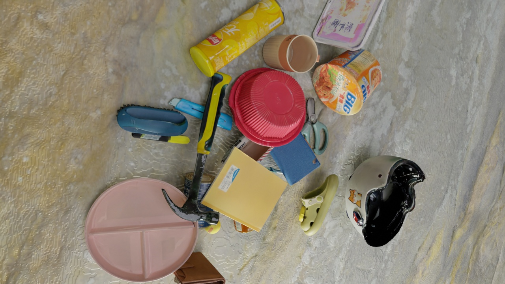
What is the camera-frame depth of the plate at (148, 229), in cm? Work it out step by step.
Edges: (84, 229), (198, 229)
Physical size across the view ≈ 24.1 cm
Size in the image = 198 - 84 = 114 px
Focal length ≈ 360 px
Distance from the camera = focal length * physical size / size in the image = 360 * 24.1 / 114 = 76.1 cm
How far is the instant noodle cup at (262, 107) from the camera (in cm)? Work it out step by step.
Edges: (266, 67), (266, 146)
Physical size across the view ≈ 17.8 cm
Size in the image = 146 - 67 = 79 px
Distance from the camera = focal length * physical size / size in the image = 360 * 17.8 / 79 = 81.1 cm
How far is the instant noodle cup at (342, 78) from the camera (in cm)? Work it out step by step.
Edges: (366, 50), (326, 106)
Physical size across the view ≈ 17.4 cm
Size in the image = sqrt((366 - 326)^2 + (106 - 50)^2) = 69 px
Distance from the camera = focal length * physical size / size in the image = 360 * 17.4 / 69 = 90.8 cm
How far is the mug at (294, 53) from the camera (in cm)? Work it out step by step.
Edges: (262, 53), (318, 53)
Physical size across the view ≈ 12.9 cm
Size in the image = 318 - 262 = 56 px
Distance from the camera = focal length * physical size / size in the image = 360 * 12.9 / 56 = 82.9 cm
